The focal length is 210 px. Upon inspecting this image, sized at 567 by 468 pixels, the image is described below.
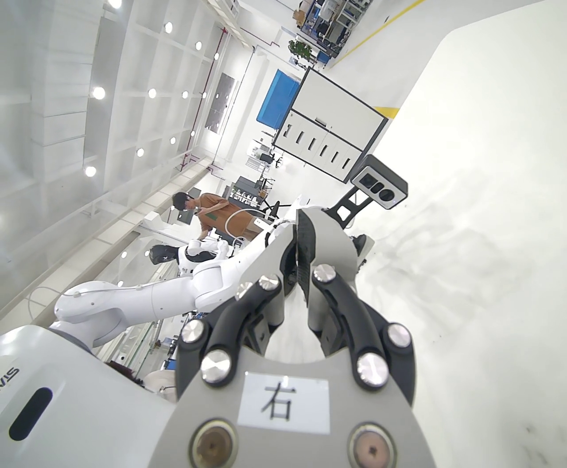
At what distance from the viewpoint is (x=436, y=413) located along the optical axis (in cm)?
20.5

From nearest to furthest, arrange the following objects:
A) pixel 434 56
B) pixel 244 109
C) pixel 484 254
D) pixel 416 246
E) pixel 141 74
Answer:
pixel 484 254, pixel 416 246, pixel 434 56, pixel 141 74, pixel 244 109

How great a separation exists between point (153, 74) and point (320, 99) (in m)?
3.744

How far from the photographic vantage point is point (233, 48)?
5.156m

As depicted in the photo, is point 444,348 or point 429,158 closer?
point 444,348

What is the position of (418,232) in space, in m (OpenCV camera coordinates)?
(0.190, 0.015, 0.317)

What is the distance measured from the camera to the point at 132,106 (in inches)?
139.19

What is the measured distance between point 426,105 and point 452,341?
409 mm

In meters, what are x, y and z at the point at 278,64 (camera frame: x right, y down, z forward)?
(-0.324, -4.026, 5.326)

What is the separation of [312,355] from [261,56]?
6593mm

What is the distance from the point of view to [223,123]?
5.717 meters

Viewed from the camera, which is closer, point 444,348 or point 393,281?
point 444,348

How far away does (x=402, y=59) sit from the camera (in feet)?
6.797

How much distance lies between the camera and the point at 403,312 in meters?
0.290

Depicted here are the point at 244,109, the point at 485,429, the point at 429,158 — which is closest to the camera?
the point at 485,429

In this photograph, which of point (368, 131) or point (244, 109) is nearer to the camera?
point (368, 131)

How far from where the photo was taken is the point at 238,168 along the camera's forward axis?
6107 mm

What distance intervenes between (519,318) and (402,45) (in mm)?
2950

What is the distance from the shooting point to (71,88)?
2411mm

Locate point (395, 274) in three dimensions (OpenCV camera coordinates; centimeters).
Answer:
(16.2, 8.1, 32.8)

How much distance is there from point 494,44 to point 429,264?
1.148 feet

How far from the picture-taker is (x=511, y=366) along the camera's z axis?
6.52 inches

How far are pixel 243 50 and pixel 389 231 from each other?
260.69 inches
